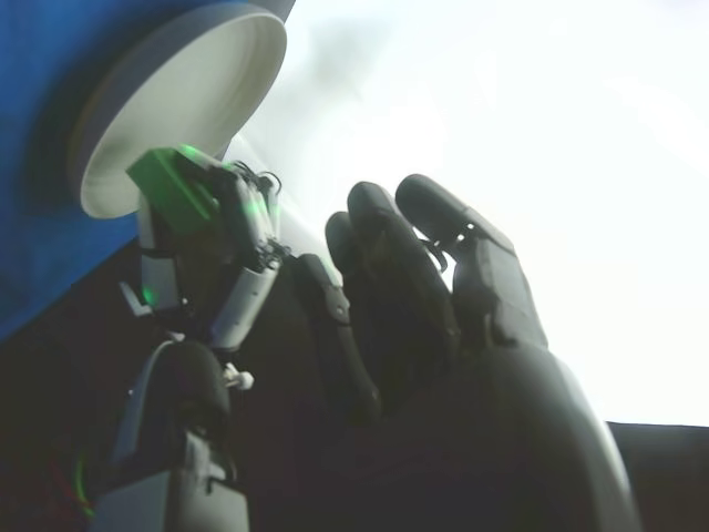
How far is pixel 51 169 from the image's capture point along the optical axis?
216mm

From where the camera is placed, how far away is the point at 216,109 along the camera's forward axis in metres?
0.321

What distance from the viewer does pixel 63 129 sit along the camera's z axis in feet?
0.647

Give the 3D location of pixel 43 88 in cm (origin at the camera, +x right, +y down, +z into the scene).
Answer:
(-15.7, -9.1, 16.5)

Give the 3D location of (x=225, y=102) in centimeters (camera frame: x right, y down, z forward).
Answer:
(-13.5, -15.9, 32.0)

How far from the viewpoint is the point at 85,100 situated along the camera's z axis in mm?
192

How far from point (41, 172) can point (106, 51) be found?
0.086 m

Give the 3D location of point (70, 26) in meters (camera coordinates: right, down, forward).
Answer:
(-0.133, -0.110, 0.151)

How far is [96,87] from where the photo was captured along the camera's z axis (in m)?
0.185

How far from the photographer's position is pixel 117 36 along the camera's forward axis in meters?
0.176

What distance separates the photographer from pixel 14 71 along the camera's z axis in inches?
5.76

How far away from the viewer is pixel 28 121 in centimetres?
17.3

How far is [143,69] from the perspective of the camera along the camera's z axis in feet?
0.574
